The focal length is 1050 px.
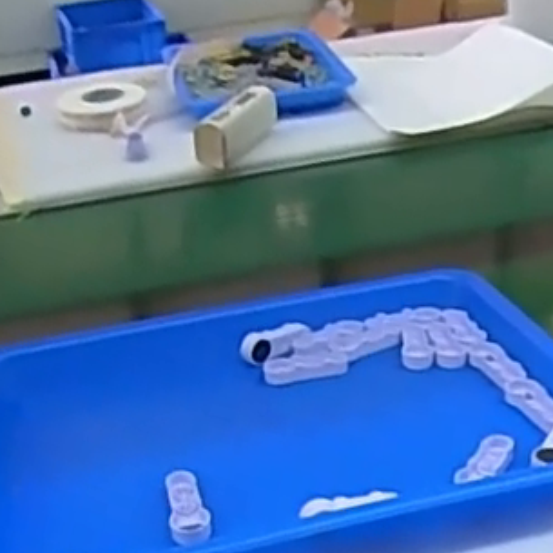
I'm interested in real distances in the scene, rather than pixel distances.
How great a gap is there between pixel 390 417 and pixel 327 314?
0.342 feet

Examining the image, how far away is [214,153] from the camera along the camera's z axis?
917mm

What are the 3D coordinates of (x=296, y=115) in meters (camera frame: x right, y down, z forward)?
(0.019, -0.154, 1.023)

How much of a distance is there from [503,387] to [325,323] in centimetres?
13.1

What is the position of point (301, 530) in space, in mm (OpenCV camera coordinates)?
(12, 116, 471)

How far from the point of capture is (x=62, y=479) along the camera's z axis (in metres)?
0.539

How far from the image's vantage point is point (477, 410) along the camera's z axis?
0.597 metres

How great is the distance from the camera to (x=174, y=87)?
107.4 centimetres

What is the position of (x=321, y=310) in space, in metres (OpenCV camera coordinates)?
(0.030, 0.023, 0.686)

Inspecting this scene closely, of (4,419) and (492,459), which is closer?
(492,459)

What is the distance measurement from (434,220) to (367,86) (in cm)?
20.0

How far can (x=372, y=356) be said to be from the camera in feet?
2.120

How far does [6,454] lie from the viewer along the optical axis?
1.795ft

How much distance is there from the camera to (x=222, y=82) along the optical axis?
1.102 metres

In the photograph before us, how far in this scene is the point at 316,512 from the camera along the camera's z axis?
1.594ft

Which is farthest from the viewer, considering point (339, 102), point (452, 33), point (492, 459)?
point (452, 33)

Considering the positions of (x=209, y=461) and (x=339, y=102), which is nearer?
(x=209, y=461)

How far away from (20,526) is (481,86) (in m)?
0.713

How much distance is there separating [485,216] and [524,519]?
672 mm

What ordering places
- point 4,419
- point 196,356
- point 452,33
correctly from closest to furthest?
1. point 4,419
2. point 196,356
3. point 452,33

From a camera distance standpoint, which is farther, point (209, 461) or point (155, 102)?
point (155, 102)

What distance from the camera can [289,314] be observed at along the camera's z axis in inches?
26.84

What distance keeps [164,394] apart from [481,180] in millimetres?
544
